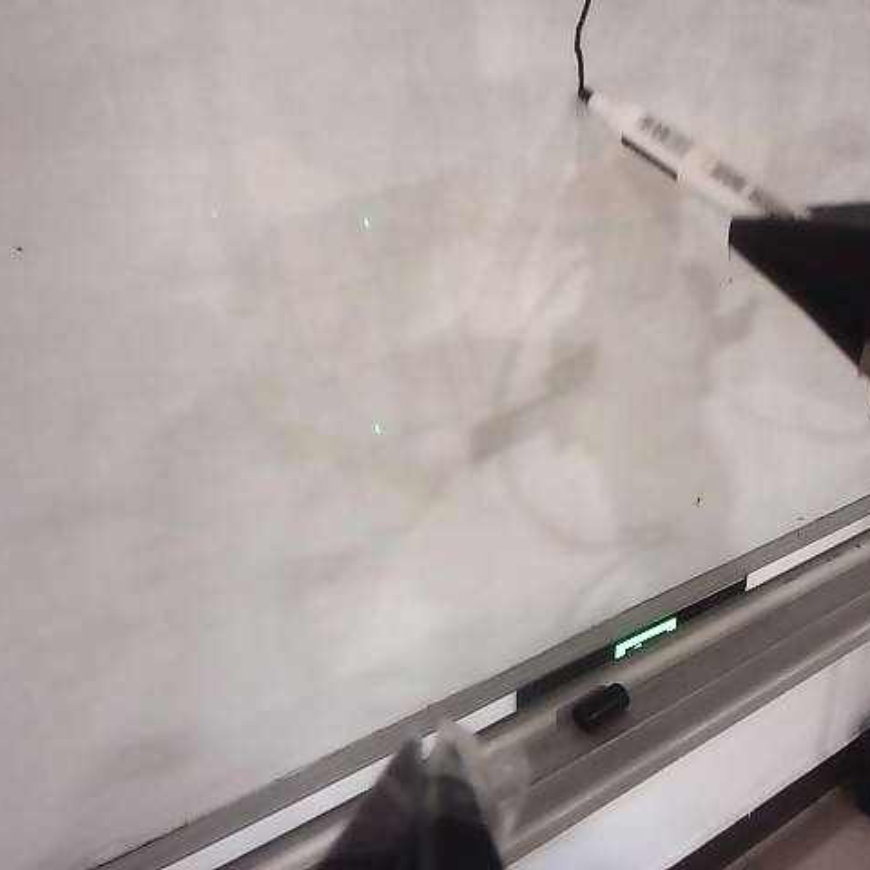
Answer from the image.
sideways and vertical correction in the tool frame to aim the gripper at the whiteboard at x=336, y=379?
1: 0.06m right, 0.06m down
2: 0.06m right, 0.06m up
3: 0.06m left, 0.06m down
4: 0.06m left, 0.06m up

3

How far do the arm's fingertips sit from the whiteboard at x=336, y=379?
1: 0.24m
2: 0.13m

1

